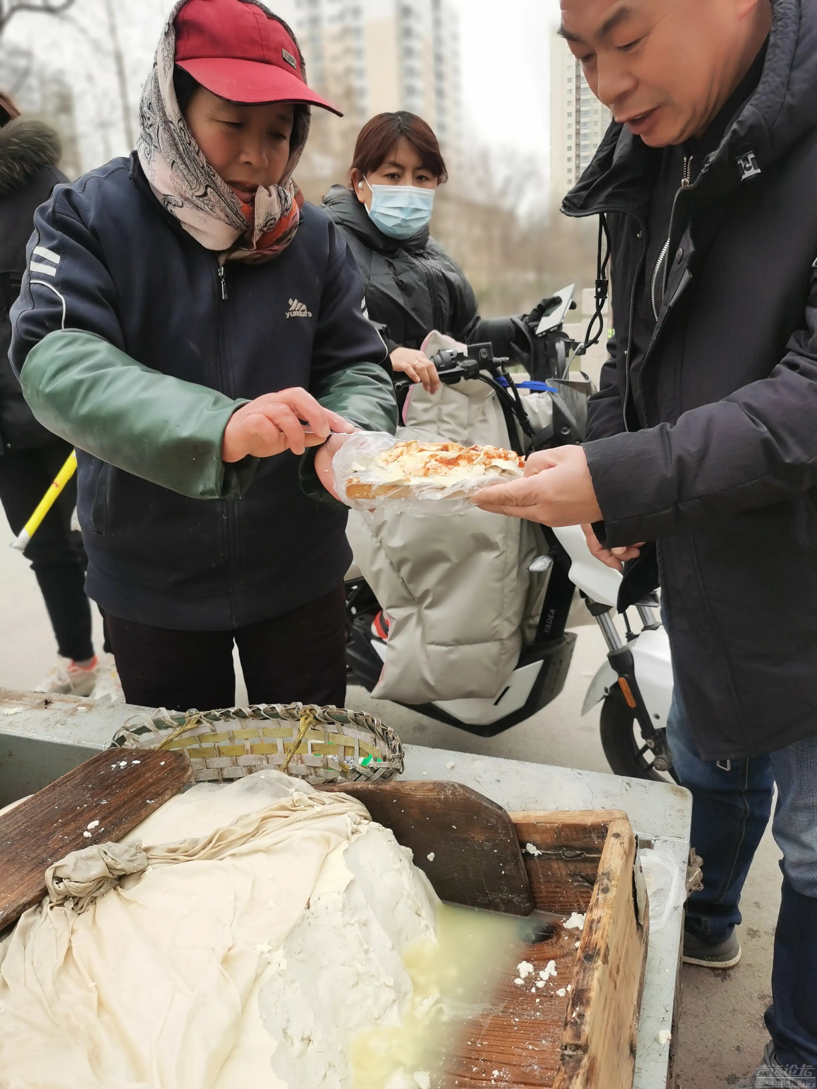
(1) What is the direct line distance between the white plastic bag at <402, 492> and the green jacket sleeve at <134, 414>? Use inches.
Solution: 14.3
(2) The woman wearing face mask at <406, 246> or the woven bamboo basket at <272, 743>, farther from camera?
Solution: woman wearing face mask
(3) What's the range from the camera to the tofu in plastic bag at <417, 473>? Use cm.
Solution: 133.9
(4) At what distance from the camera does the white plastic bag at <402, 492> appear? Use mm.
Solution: 1319
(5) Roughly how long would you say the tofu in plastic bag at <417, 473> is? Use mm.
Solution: 254
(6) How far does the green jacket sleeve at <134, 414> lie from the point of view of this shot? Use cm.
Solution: 115.0
